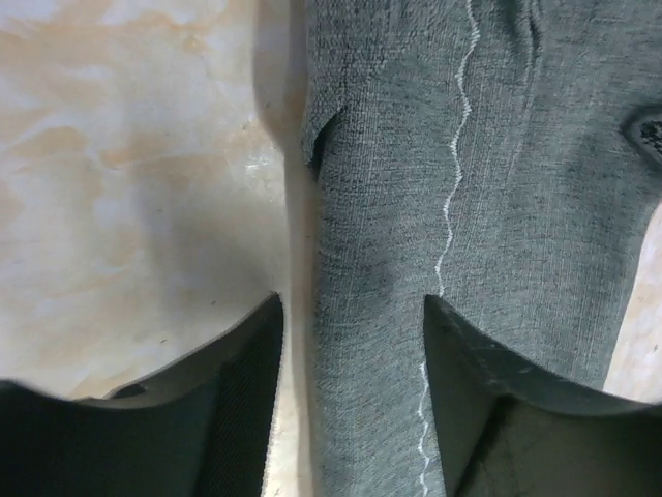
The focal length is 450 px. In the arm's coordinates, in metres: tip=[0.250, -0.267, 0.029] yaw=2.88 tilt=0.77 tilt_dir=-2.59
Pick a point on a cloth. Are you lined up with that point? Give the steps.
Cloth: at (490, 192)
Going straight down, the gripper lands at: (351, 304)
Gap right in the picture ~ 0.061 m
Gap up in the picture ~ 0.032 m
Picture right, in the arm's axes = (cos(yaw), sin(yaw)) = (cos(2.88), sin(2.88)) = (-0.966, 0.259)
Picture up, in the arm's axes = (-sin(yaw), cos(yaw)) = (-0.259, -0.966)
Move = gap right * picture right + gap up * picture up = 0.061 * (-0.966, 0.259) + 0.032 * (-0.259, -0.966) = (-0.067, -0.015) m
Goal = tip + move = (0.250, -0.267) + (-0.067, -0.015) = (0.183, -0.282) m
Length of the move = sqrt((-0.067)**2 + (-0.015)**2) = 0.069 m
Lined up (within 0.02 m)? 0.069 >= 0.02, so no
